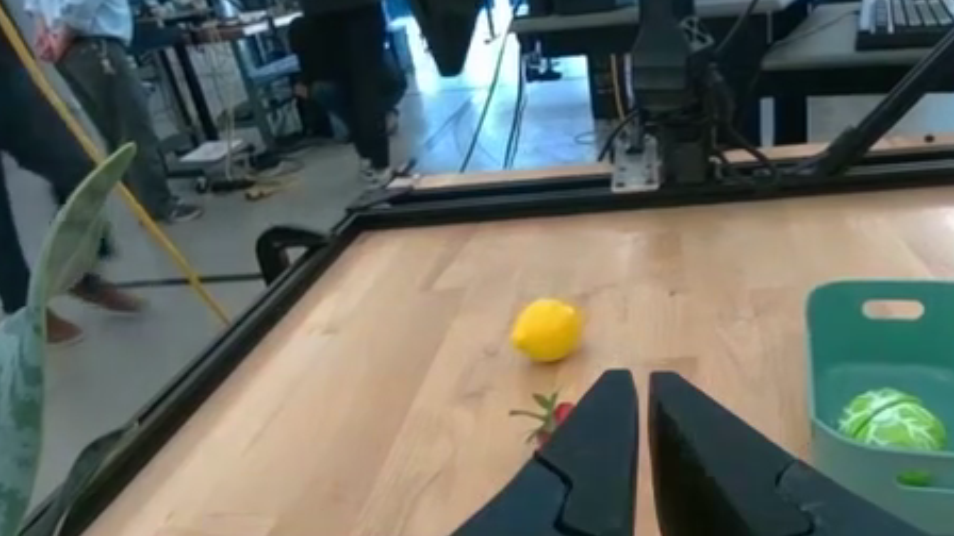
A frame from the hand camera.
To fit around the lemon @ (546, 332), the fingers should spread 1.8 in.
